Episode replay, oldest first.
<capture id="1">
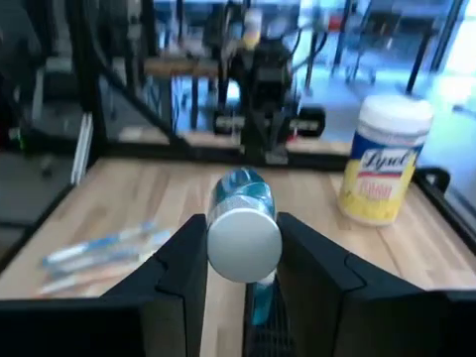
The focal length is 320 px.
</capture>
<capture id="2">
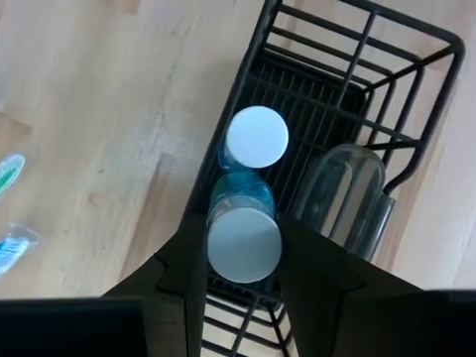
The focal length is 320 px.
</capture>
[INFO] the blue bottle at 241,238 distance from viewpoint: 96 mm
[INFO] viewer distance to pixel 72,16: 207 mm
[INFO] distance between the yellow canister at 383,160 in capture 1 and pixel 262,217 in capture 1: 492 mm
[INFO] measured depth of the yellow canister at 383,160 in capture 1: 531 mm
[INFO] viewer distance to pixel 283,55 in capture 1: 495 mm
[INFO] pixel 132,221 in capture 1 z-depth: 567 mm
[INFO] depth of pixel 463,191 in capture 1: 2281 mm
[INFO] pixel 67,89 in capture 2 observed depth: 210 mm
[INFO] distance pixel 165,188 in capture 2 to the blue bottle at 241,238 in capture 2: 135 mm
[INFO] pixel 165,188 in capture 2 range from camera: 220 mm
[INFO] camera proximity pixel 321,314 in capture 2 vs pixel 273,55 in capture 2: pixel 321,314 in capture 2
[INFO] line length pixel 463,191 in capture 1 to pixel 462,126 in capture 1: 1318 mm
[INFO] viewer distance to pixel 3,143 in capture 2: 209 mm
